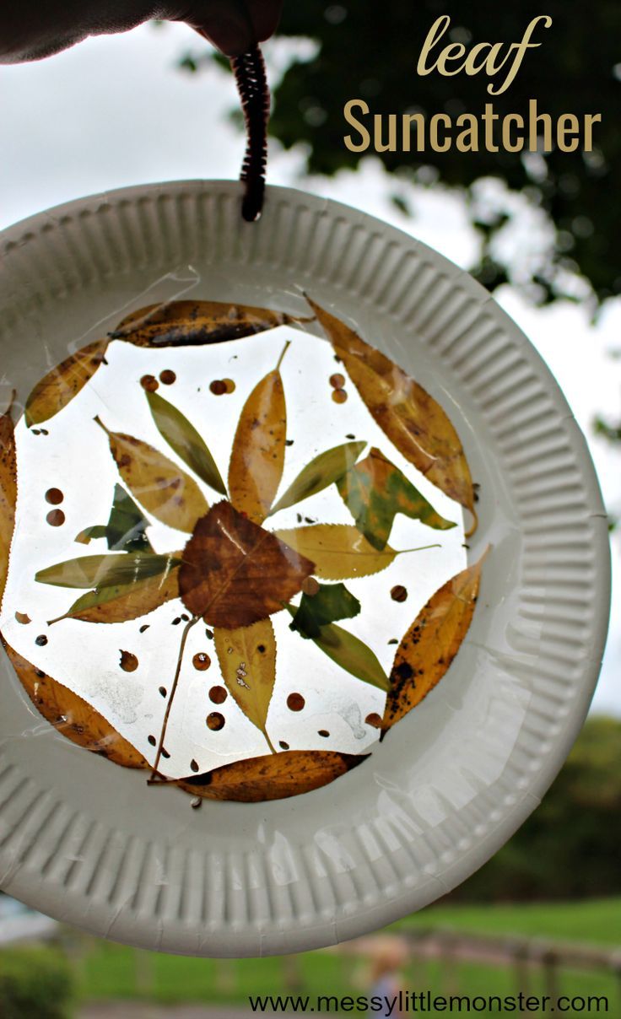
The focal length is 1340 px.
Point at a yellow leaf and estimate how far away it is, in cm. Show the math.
Pixel: (402, 412)
Opposite edges: (307, 298), (474, 528)
Size in pixels = sqrt((474 - 307)^2 + (528 - 298)^2) = 284 px
Real size: about 8.8 cm
Distance from the camera = focal length * real size / size in pixels = 1340 * 8.8 / 284 = 41.5 cm
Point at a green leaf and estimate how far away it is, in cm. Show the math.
Pixel: (105, 569)
Opposite edges: (35, 578), (180, 563)
Size in pixels = sqrt((180 - 35)^2 + (578 - 563)^2) = 146 px
Real size: about 4.3 cm
Distance from the camera = focal length * real size / size in pixels = 1340 * 4.3 / 146 = 39.5 cm
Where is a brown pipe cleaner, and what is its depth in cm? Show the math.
Pixel: (253, 126)
Opposite edges: (253, 47), (253, 220)
Size in pixels = 220 - 47 = 173 px
Real size: about 5.2 cm
Distance from the camera = focal length * real size / size in pixels = 1340 * 5.2 / 173 = 40.3 cm
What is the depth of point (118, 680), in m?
0.388
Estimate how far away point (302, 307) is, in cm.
41.5
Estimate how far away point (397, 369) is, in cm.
41.5
